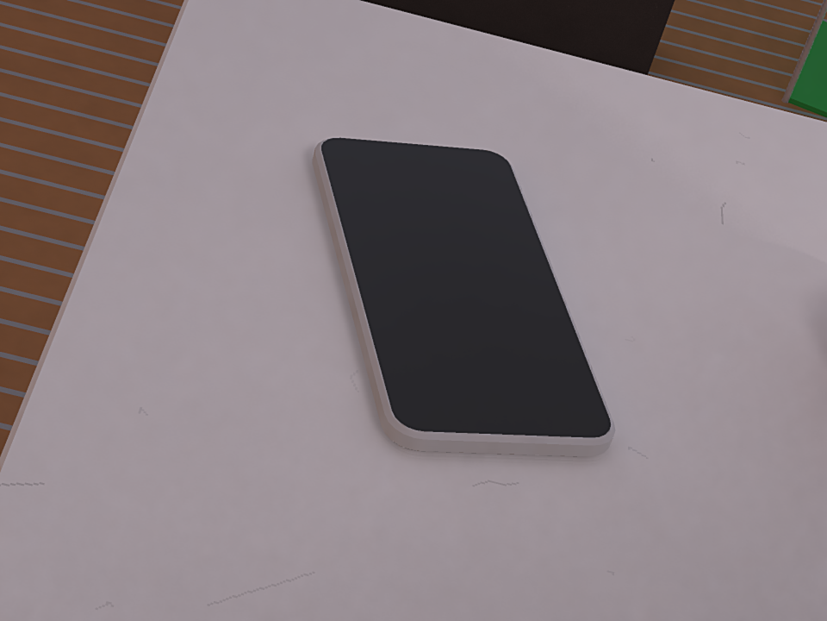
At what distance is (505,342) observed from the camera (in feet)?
2.095

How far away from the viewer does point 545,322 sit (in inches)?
25.70

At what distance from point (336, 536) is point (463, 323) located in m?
0.108

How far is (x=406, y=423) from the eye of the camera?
595mm

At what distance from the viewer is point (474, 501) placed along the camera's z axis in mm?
587

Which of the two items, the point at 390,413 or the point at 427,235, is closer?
the point at 390,413

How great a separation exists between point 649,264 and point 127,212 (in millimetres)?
193

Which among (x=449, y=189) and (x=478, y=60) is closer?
(x=449, y=189)

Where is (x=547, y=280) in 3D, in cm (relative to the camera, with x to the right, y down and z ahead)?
(4.7, -1.0, 67.2)

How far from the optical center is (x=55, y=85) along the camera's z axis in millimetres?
2177

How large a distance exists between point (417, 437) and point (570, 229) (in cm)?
15.1

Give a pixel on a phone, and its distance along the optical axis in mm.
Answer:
(457, 303), 649 mm

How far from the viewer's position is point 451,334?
25.01 inches

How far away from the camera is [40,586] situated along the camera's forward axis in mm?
521

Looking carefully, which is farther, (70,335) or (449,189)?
(449,189)

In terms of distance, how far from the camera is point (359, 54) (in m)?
0.776

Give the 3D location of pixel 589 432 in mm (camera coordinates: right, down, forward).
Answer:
(56, 39, 613)

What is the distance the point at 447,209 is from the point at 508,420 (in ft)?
0.364
